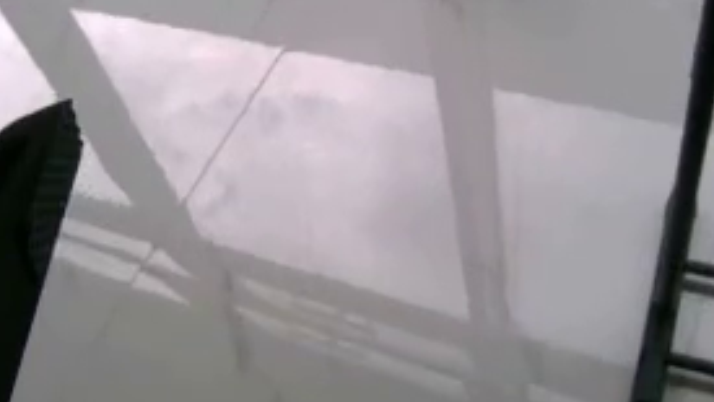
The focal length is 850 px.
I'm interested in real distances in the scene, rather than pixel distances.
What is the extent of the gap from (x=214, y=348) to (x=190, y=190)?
0.299 metres

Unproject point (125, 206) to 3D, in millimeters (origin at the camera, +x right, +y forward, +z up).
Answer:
(-377, 1379, -9)

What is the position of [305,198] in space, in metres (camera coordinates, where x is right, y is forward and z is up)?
(-0.083, 1.346, 0.004)

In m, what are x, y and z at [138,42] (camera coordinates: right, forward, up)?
(-0.425, 1.628, 0.308)

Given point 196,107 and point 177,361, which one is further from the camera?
point 196,107

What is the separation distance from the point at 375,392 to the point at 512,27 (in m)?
0.719

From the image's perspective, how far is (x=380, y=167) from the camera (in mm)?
1366

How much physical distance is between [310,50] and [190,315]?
560 millimetres

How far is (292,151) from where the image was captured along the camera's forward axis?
1409 mm

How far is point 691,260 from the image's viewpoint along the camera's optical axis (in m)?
1.201

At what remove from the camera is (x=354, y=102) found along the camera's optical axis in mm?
1454

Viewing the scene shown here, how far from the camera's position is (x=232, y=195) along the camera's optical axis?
1.368 m

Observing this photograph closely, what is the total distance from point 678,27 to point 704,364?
2.020 ft

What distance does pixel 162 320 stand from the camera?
1230 millimetres

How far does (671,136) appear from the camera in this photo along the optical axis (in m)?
1.313

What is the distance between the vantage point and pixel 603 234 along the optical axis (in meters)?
1.244

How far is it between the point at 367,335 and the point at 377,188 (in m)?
0.256

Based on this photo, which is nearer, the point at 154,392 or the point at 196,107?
the point at 154,392

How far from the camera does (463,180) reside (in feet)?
4.357

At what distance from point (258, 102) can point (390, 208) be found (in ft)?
1.108

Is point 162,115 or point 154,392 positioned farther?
point 162,115
